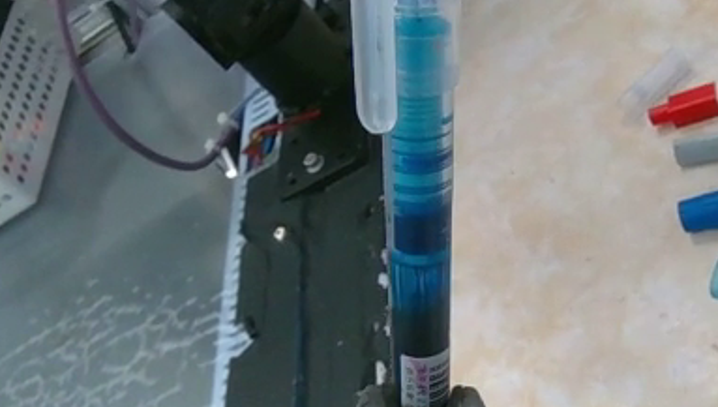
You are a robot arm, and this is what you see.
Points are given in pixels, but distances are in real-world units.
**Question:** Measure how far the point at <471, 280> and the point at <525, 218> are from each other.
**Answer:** About 43 millimeters

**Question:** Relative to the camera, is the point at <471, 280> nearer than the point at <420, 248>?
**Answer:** No

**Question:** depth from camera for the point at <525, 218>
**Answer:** About 419 millimeters

